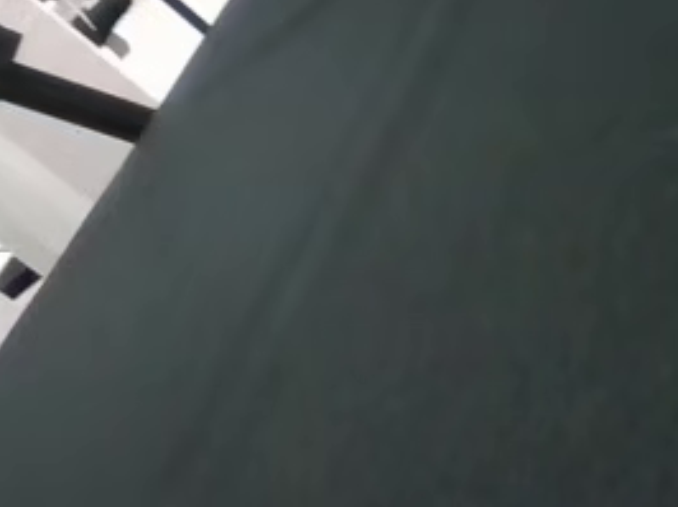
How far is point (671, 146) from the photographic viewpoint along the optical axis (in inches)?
12.11

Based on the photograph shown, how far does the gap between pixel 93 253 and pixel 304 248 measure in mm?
201

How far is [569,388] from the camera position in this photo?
0.916ft

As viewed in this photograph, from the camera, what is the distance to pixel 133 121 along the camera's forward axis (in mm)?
731

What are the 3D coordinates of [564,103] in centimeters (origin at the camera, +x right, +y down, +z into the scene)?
(5.3, -3.5, 36.3)

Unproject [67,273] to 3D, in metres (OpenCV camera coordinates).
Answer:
(-0.106, 0.007, 0.633)

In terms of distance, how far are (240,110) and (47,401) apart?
0.13 metres

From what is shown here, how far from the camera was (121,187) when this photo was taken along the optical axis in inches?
26.13

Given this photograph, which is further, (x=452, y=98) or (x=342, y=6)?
(x=342, y=6)

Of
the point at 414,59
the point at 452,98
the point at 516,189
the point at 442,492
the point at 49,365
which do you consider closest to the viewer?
the point at 442,492

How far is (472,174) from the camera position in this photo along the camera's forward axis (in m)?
0.38

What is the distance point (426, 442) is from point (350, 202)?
0.13 m

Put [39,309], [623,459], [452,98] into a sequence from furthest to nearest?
[39,309], [452,98], [623,459]

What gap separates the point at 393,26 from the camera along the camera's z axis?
510 millimetres

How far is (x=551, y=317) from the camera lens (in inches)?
11.89

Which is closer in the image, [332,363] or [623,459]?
[623,459]

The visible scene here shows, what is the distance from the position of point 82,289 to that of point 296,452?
0.861 ft

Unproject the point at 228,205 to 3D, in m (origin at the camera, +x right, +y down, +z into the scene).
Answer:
(-0.037, -0.016, 0.524)

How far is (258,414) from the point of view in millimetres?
386

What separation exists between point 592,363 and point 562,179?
68mm

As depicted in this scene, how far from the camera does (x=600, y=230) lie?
0.31 metres

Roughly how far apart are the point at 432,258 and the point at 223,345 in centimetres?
9.3

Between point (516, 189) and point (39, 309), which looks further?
point (39, 309)
